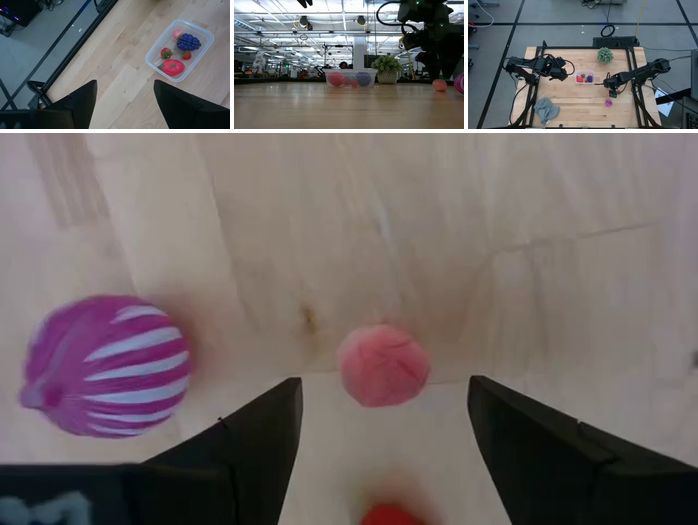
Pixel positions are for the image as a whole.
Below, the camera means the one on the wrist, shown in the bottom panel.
Prompt: In the picture from the camera on the wrist, what's the up/down difference between the pink ball at pixel (381, 365) and the gripper's direction line in mm?
Response: Up: 5 mm

Prompt: Please estimate how far the pink ball at pixel (381, 365) lies ahead of the gripper tips along its pointing axis. In mm, please.
Response: 7 mm

